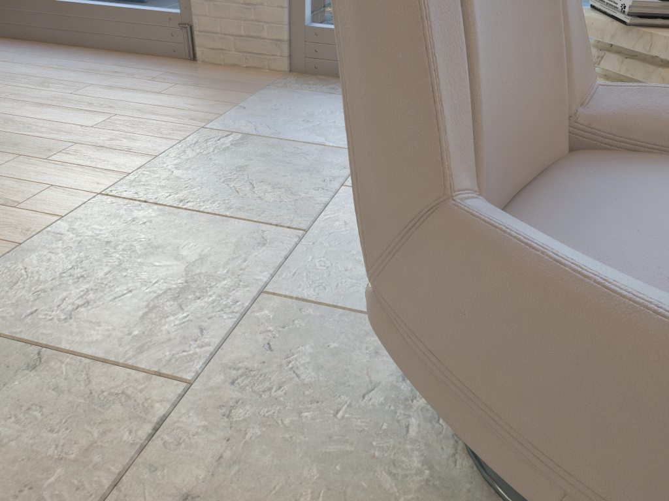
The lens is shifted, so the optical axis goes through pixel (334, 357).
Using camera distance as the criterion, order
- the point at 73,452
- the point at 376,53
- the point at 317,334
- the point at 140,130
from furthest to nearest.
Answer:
the point at 140,130 > the point at 317,334 > the point at 73,452 > the point at 376,53

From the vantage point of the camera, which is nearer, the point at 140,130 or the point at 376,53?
the point at 376,53

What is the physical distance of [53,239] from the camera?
157 centimetres

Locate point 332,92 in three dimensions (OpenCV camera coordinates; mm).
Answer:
(-8, -1293, 2791)

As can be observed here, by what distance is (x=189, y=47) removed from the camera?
3136mm

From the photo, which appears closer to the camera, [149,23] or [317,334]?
[317,334]

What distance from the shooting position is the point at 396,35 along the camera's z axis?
0.62m

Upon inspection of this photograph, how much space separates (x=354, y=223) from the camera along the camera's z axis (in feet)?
5.63

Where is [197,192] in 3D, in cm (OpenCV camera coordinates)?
(-44, -53, 184)

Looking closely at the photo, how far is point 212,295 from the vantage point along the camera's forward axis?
1.39 meters

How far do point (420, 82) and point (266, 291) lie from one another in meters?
0.85

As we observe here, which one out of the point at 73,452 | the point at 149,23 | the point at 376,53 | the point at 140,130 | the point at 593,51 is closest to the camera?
the point at 376,53

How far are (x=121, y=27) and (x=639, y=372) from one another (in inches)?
142

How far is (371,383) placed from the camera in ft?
3.81

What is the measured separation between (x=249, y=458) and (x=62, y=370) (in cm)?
46

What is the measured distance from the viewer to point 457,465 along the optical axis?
1.00 m

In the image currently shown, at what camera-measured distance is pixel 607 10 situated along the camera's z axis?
69.3 inches

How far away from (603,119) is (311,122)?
5.34 ft

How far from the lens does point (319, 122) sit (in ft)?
7.97

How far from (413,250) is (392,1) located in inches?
10.5

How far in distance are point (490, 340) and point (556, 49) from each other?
2.02 feet

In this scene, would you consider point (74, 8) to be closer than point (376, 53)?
No

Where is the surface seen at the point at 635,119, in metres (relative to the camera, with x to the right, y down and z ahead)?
(0.54, -0.43, 1.02)
